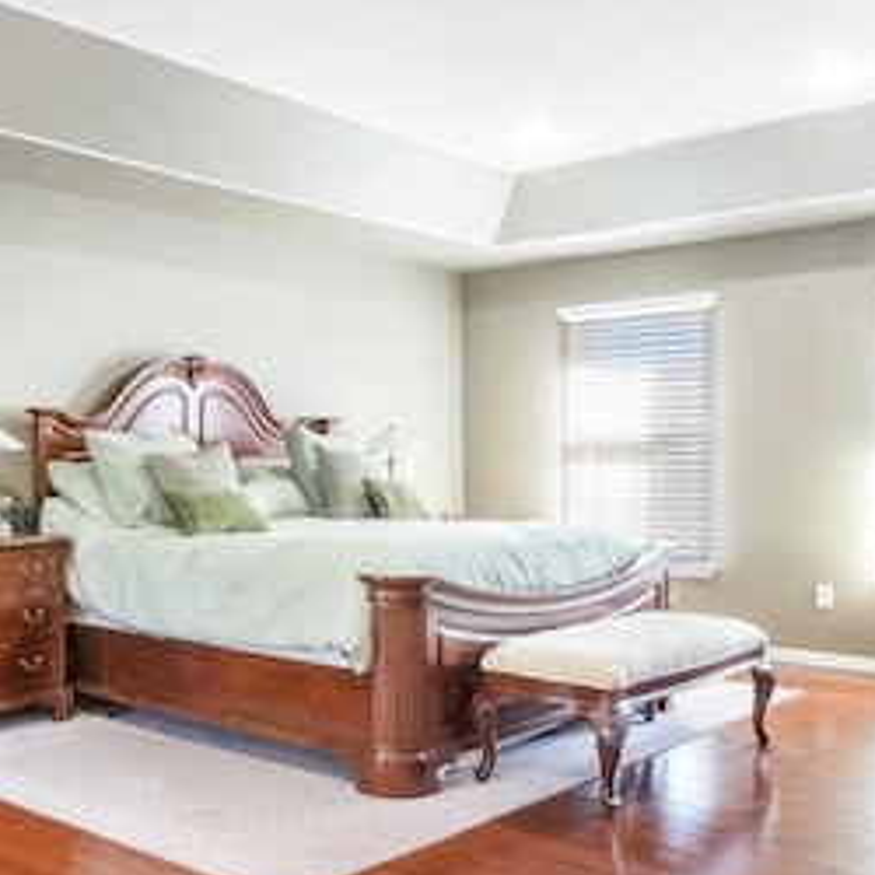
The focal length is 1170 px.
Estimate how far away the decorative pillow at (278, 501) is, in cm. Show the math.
Endpoints: (242, 485), (313, 515)
True size: about 38.8 cm
Apparent size = sqrt((313 - 242)^2 + (515 - 485)^2) = 77 px
Distance = focal length * true size / apparent size = 1170 * 38.8 / 77 = 589.6 cm
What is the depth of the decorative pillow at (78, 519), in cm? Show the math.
Endpoints: (39, 512), (116, 531)
True size: about 35.8 cm
Apparent size = sqrt((116 - 39)^2 + (531 - 512)^2) = 79 px
Distance = focal length * true size / apparent size = 1170 * 35.8 / 79 = 530.2 cm
